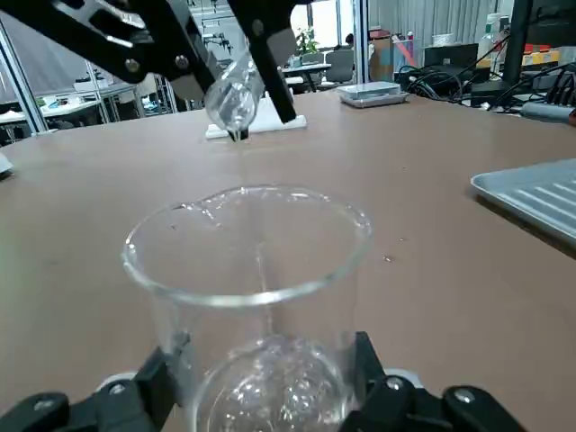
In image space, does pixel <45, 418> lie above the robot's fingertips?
No.

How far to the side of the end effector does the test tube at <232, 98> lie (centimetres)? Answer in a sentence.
Laterally, the test tube at <232, 98> lies away from the gripper tips by 2.3 centimetres to the left.

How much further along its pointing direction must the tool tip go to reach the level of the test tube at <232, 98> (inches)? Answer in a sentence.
Looking down the gripper's axis, the fingertips are behind the test tube at <232, 98> by 2.0 inches.

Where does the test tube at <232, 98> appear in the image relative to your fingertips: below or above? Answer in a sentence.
In the image, the test tube at <232, 98> is above the fingertips.

